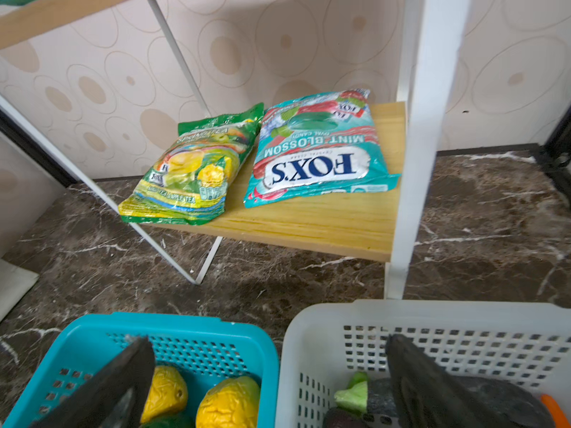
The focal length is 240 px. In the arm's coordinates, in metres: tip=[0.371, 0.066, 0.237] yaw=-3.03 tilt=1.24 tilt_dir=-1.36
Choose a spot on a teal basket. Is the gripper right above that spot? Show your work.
Teal basket: at (214, 350)
Spot straight below the gripper: (312, 402)
Error right in the image ≈ -0.097 m
Error up in the image ≈ 0.045 m
Image right, in the arm's axes = (cos(yaw), sin(yaw)) = (cos(-3.03), sin(-3.03)) = (-0.994, -0.111)
Image up, in the arm's axes = (-sin(yaw), cos(yaw)) = (0.111, -0.994)
Move = error right * image right + error up * image up = -0.097 * (-0.994, -0.111) + 0.045 * (0.111, -0.994) = (0.101, -0.034) m
Goal = tip + move = (0.371, 0.066) + (0.101, -0.034) = (0.472, 0.032) m
Distance to move = sqrt(0.101^2 + (-0.034)^2) = 0.107 m
Lined up (within 0.02 m)? 0.107 >= 0.02, so no
